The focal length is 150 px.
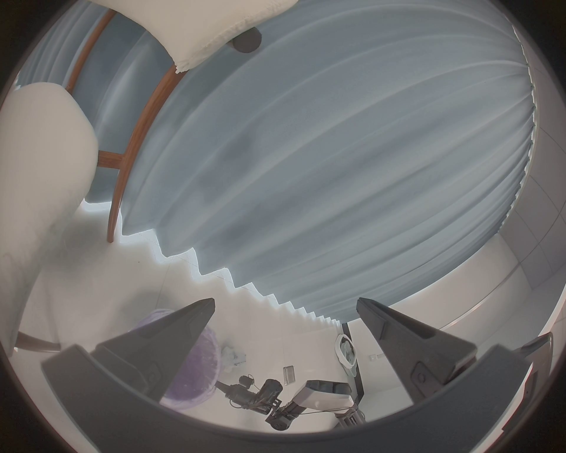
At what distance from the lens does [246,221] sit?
551mm

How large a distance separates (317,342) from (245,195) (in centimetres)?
142.2

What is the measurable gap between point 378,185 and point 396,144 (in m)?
0.135

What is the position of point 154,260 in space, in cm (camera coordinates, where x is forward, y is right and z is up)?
(50.2, -52.4, -13.6)

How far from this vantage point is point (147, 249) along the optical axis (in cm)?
49.6

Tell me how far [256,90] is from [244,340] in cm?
100.6

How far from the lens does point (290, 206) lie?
1.663 feet

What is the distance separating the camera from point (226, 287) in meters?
0.797

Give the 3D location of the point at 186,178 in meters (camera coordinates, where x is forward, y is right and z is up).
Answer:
(0.390, -0.280, 0.141)

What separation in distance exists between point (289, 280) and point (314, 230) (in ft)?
1.215

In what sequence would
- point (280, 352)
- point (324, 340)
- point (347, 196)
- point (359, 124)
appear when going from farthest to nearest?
point (324, 340)
point (280, 352)
point (347, 196)
point (359, 124)

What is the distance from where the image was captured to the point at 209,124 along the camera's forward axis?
28.1 centimetres

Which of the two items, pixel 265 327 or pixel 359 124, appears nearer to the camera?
pixel 359 124

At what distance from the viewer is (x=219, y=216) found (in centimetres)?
48.7

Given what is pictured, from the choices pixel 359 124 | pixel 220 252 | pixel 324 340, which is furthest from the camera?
pixel 324 340

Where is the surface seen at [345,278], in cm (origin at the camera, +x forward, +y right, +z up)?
(86.7, 38.2, -31.0)

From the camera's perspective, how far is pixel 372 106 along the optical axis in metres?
0.267

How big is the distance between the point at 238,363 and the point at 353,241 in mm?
768

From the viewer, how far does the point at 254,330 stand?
77.6cm

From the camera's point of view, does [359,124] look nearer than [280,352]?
Yes

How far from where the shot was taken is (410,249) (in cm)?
74.2

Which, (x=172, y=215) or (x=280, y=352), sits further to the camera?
(x=280, y=352)

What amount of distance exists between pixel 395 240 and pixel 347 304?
0.822 metres
